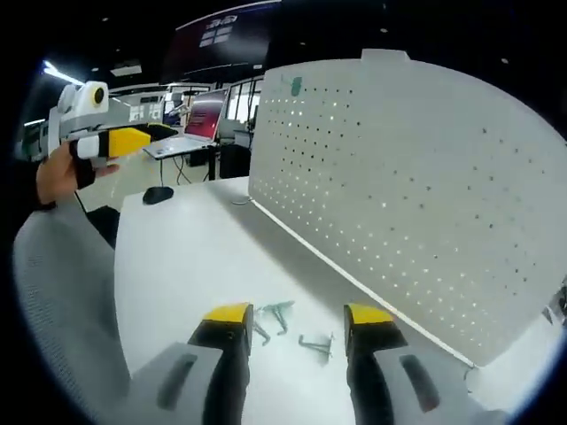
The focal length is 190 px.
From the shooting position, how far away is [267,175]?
1.451 ft

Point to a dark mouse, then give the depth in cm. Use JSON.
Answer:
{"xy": [159, 194], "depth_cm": 42.7}

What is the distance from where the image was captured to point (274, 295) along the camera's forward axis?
26.4cm

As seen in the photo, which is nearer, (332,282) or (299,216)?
(332,282)

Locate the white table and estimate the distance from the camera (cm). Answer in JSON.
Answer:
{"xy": [186, 257], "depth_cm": 28.9}

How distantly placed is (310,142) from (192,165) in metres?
3.480

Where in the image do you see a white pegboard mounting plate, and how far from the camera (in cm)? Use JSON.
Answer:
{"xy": [425, 195], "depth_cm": 19.8}

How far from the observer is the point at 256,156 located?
46.4cm

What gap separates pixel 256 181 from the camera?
1.601 feet

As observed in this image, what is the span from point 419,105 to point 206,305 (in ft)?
1.288

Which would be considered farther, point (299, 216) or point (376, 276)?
point (299, 216)

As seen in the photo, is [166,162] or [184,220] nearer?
[184,220]

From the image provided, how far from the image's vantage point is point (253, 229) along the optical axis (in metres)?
0.408

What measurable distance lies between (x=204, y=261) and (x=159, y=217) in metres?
0.204

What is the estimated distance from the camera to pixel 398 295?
24.9 centimetres

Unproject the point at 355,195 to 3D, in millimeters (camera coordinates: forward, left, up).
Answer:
(280, -96, 34)

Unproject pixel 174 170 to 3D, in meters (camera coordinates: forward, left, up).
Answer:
(2.826, 2.159, 0.843)

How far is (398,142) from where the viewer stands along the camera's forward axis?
8.25 inches

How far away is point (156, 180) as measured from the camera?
2.290 metres

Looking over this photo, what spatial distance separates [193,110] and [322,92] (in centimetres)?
79.2

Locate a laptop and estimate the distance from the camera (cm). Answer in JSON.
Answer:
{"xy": [195, 124], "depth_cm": 72.1}
